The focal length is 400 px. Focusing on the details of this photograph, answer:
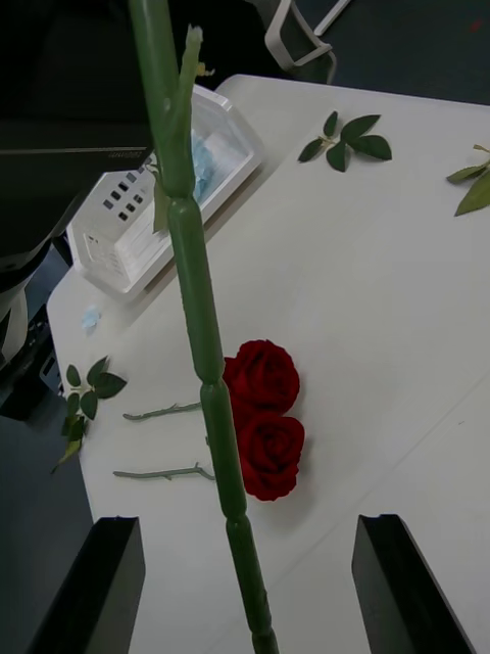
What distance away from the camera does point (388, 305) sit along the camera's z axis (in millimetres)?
424

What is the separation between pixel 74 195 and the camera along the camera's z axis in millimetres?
130

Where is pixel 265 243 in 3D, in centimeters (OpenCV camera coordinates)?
(3.8, -12.5, 59.2)

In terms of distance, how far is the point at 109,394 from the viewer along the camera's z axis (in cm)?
66.3

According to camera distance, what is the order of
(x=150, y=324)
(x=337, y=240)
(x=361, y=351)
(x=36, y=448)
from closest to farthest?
(x=361, y=351)
(x=337, y=240)
(x=150, y=324)
(x=36, y=448)

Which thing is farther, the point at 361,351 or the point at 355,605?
the point at 361,351

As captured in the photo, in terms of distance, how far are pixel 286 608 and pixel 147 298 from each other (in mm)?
522

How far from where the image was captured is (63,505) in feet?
6.12

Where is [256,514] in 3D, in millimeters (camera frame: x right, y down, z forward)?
(17, 191, 410)

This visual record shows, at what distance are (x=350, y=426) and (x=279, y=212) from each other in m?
0.35

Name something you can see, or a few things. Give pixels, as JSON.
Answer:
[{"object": "stem", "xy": [209, 358]}]

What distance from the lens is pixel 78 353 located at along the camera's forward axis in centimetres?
79.8

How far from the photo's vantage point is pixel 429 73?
63.62 inches

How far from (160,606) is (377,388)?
1.082 ft

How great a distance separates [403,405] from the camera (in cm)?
36.9

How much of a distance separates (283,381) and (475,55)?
5.734 ft

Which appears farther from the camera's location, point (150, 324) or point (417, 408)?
point (150, 324)

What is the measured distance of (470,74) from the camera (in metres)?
1.48
